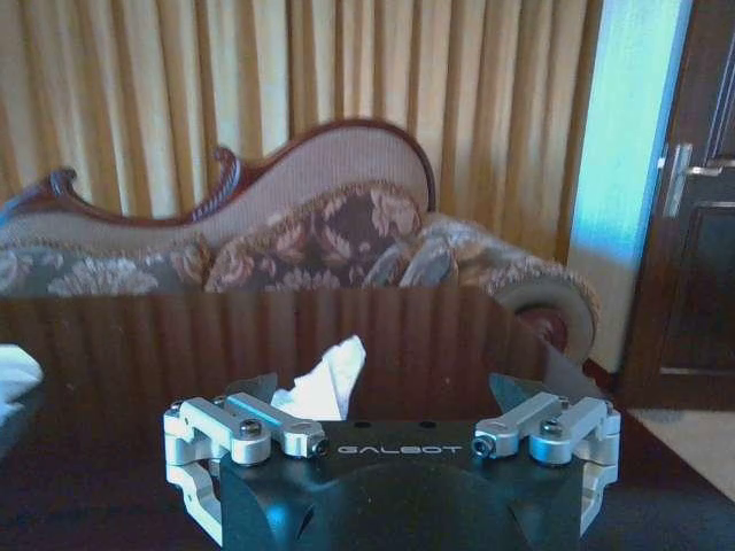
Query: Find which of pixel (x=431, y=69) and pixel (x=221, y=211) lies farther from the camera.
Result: pixel (x=431, y=69)
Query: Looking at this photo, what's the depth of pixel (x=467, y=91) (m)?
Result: 2.24
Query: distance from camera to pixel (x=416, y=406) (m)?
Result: 0.37
